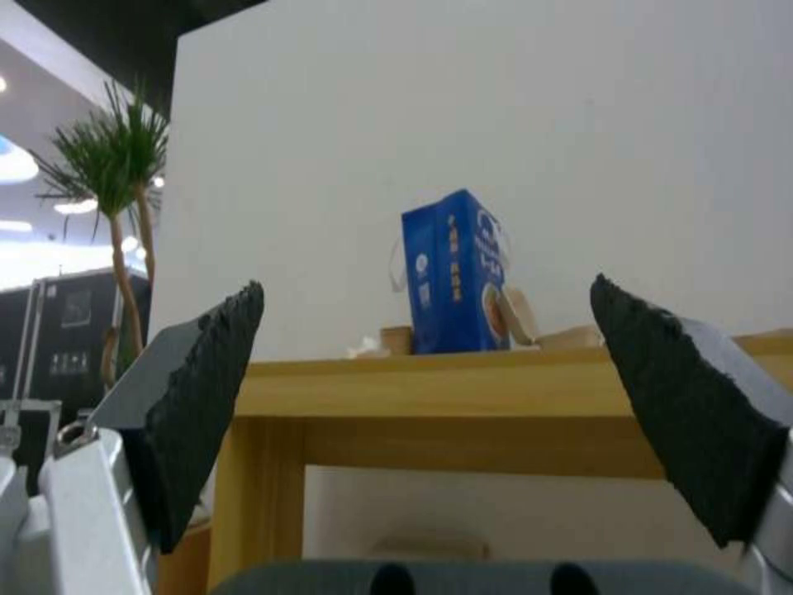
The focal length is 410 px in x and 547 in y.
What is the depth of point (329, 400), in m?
0.994
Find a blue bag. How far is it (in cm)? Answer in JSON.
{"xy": [453, 257], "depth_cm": 98.3}
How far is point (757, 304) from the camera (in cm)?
108.3
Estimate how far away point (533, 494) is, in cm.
121.5
